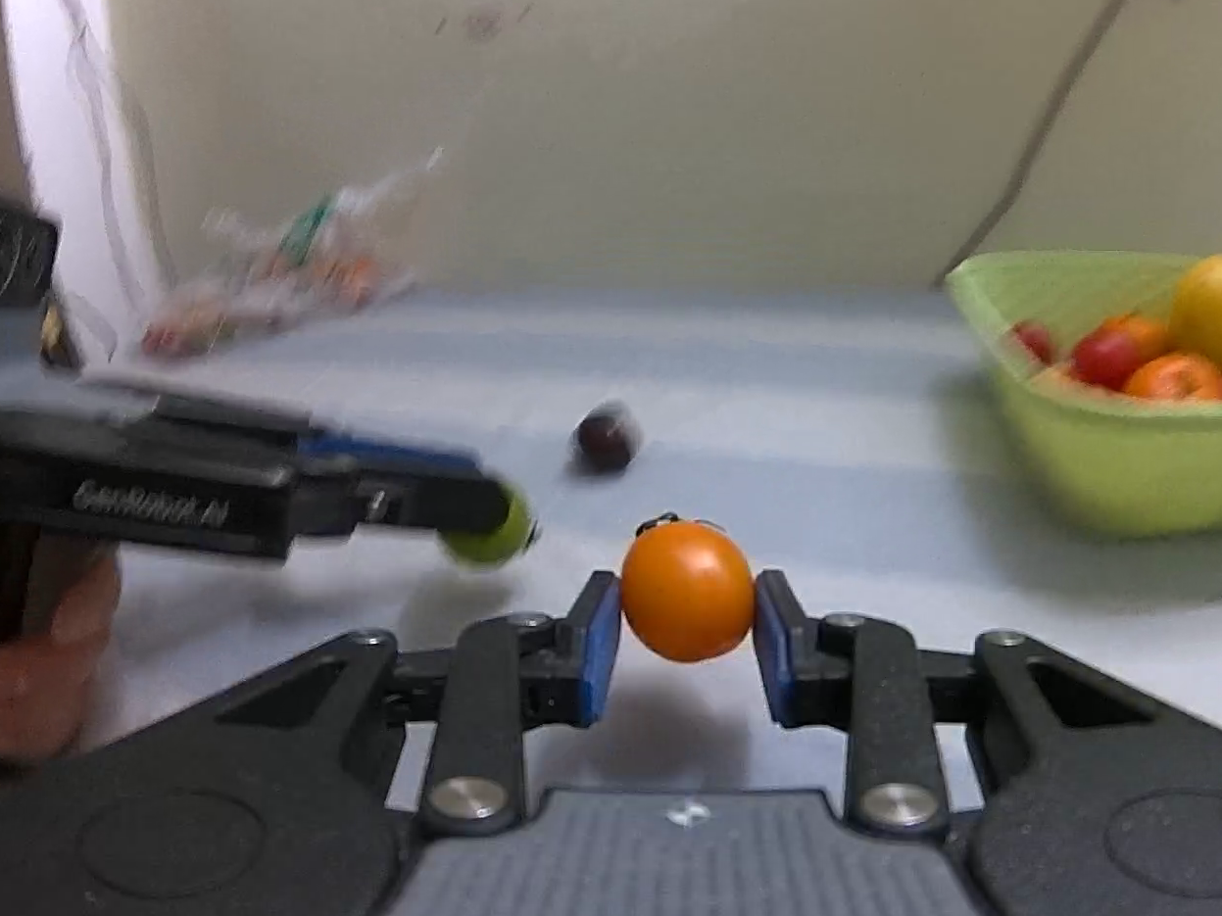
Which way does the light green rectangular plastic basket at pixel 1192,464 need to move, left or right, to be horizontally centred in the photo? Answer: left
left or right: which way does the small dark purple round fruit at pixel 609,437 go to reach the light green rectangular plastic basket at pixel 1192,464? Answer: right
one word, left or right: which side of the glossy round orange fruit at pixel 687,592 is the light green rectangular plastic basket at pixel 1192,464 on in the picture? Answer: right
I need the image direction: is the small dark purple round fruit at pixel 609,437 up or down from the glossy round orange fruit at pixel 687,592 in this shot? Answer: up
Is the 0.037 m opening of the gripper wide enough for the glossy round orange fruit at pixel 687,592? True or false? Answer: true
